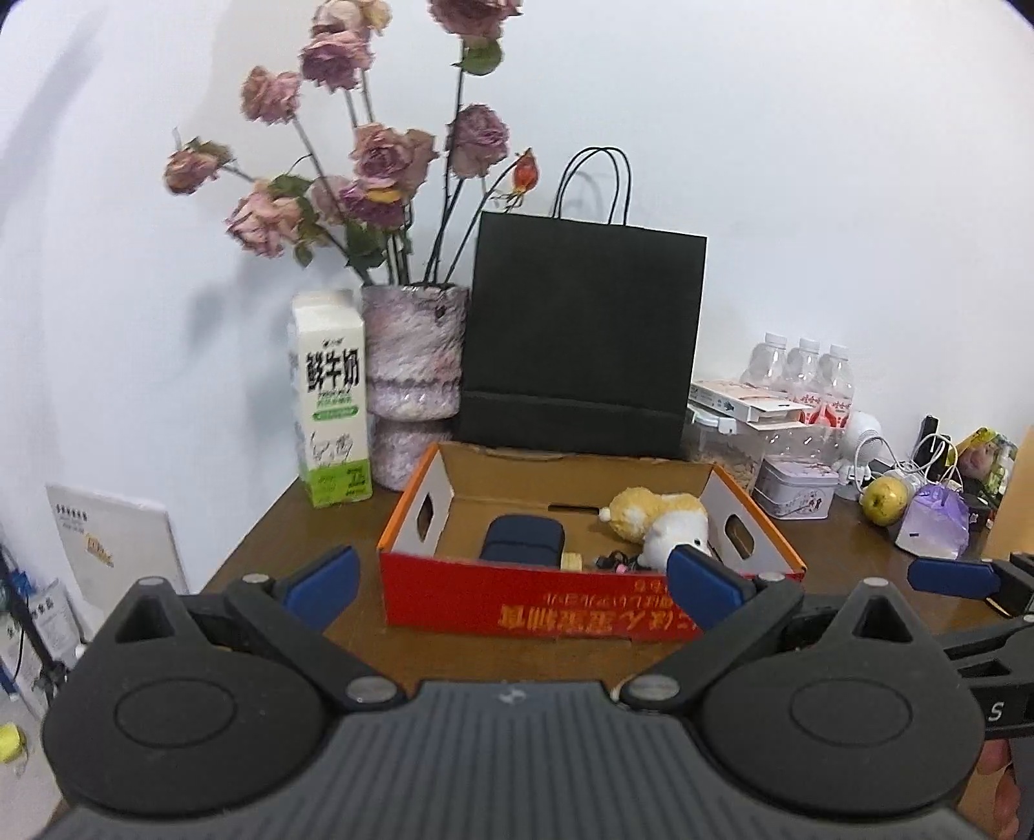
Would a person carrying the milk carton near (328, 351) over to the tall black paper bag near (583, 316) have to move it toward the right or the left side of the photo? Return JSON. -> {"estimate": "right"}
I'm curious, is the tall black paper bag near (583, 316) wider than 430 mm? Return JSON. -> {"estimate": false}
